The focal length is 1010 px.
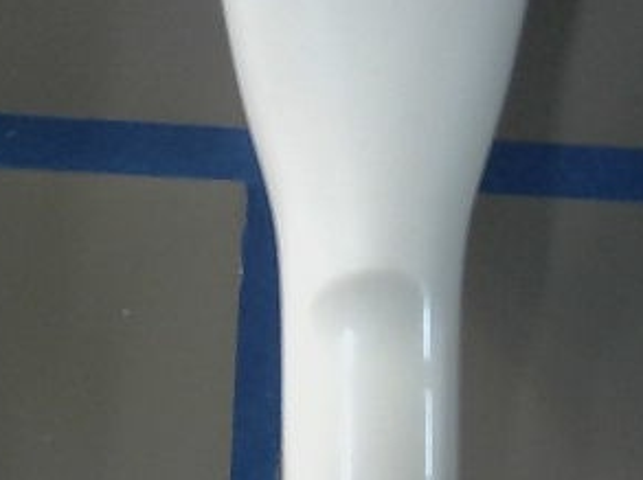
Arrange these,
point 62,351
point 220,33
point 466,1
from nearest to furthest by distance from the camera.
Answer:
1. point 466,1
2. point 220,33
3. point 62,351

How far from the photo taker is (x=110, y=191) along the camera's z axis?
7.13 inches

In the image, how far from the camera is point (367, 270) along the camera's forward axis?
13.5 centimetres

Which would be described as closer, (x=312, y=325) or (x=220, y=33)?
(x=312, y=325)

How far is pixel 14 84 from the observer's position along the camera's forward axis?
6.84 inches

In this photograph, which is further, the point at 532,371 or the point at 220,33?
the point at 532,371

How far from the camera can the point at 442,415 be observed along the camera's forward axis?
138 mm

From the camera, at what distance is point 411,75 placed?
0.133 m

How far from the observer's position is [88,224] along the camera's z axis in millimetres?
183

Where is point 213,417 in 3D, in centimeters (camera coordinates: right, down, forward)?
(-2.1, 3.5, 19.9)

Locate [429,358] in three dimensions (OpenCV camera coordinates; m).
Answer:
(0.015, 0.016, 0.137)

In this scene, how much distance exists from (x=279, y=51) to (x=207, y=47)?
0.133 ft

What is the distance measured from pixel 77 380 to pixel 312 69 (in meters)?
0.091

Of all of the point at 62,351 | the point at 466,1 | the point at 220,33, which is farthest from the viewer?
the point at 62,351

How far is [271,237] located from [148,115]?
3.1 centimetres

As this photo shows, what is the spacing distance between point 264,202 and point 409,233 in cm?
5.3

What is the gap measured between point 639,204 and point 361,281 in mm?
74

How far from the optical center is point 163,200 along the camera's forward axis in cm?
18.2

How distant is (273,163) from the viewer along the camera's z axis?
143 millimetres

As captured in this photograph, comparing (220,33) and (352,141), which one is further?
(220,33)

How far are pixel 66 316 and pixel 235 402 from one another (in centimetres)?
3.7

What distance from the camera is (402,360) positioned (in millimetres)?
135

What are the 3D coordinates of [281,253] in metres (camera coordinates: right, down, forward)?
(-0.006, 0.002, 0.145)
